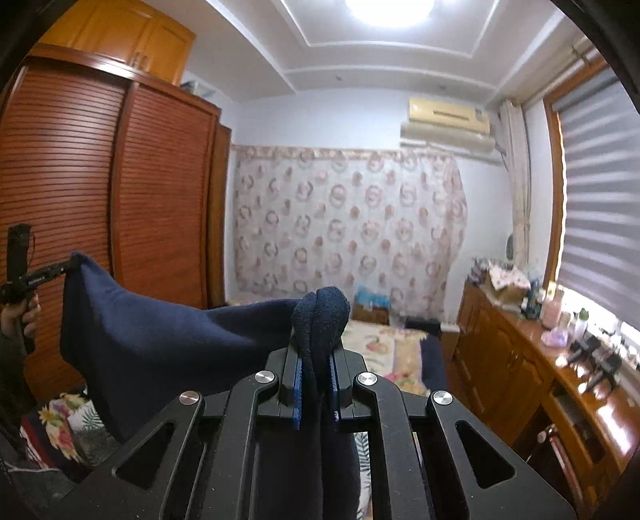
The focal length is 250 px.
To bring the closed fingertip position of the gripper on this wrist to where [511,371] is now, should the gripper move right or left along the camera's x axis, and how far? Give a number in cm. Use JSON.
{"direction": "right", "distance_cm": 111.8}

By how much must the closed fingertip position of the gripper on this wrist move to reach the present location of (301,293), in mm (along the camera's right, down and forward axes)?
(-113, 254, 2346)

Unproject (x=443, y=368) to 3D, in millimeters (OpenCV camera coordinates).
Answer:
(704, 553, 1102)

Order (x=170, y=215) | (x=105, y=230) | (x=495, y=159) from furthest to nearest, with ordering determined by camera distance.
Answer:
(x=495, y=159)
(x=170, y=215)
(x=105, y=230)

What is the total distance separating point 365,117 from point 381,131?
0.710 ft

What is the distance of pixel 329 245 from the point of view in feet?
7.640

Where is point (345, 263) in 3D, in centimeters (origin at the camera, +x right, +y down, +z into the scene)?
(31.5, -1.5, 231.8)

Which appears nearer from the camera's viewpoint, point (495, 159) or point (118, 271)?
point (118, 271)

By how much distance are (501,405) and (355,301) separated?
1.552 meters

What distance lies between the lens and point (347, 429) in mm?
67

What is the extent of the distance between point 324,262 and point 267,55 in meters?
2.007

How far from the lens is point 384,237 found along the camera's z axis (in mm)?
2182

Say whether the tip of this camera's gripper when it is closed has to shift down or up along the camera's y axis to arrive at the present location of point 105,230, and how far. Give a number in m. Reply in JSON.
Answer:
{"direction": "up", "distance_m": 0.195}

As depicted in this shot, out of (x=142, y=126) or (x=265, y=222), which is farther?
(x=265, y=222)

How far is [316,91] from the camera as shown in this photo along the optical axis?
2.092m

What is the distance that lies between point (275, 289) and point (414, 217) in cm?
155.4

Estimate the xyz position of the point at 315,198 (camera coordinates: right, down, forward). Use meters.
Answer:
(0.028, -0.630, 2.286)

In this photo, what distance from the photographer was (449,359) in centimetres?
197.4

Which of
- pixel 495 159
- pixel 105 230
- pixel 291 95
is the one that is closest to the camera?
pixel 105 230

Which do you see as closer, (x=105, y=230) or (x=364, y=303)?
(x=105, y=230)

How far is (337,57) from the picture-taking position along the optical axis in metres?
1.525

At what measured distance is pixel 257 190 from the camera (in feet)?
7.925

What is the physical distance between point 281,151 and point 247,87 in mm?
812

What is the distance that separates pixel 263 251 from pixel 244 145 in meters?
1.175

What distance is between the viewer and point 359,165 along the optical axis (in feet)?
6.965

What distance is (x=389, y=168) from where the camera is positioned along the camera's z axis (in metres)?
2.051

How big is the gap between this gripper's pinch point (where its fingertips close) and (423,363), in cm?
128.5
